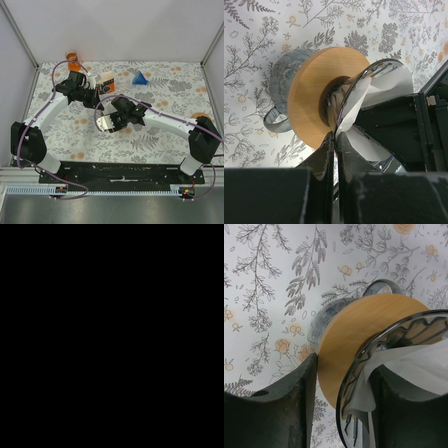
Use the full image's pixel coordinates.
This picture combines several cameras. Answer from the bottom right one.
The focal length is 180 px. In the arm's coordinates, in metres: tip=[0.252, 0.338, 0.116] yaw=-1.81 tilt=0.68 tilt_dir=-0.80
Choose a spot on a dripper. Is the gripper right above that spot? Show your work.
Dripper: pixel (357, 360)
Going straight down, the gripper lands at: (342, 358)
Offset right in the picture ≈ -0.002 m
Offset up in the picture ≈ 0.012 m
Picture right, in the arm's axes = (cos(yaw), sin(yaw)) = (cos(-1.81), sin(-1.81)) = (-0.237, -0.972)
Picture up, in the arm's axes = (-sin(yaw), cos(yaw)) = (0.972, -0.237)
Move = offset right · picture right + offset up · picture up = -0.002 · (-0.237, -0.972) + 0.012 · (0.972, -0.237) = (0.012, -0.001) m
New position = tip + move = (0.252, 0.338) + (0.012, -0.001) = (0.264, 0.337) m
Distance to move = √(0.012² + (-0.001)²) = 0.012 m
Lined up (within 0.02 m)? 0.012 < 0.02, so yes
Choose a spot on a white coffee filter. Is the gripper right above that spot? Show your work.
White coffee filter: pixel (430, 359)
Going straight down, the gripper lands at: (342, 358)
Offset right in the picture ≈ 0.043 m
Offset up in the picture ≈ 0.011 m
Picture right, in the arm's axes = (cos(yaw), sin(yaw)) = (cos(-1.81), sin(-1.81)) = (-0.237, -0.972)
Picture up, in the arm's axes = (-sin(yaw), cos(yaw)) = (0.972, -0.237)
Move = offset right · picture right + offset up · picture up = 0.043 · (-0.237, -0.972) + 0.011 · (0.972, -0.237) = (0.001, -0.044) m
New position = tip + move = (0.252, 0.338) + (0.001, -0.044) = (0.253, 0.294) m
Distance to move = √(0.001² + (-0.044)²) = 0.044 m
Lined up (within 0.02 m)? 0.044 ≥ 0.02, so no
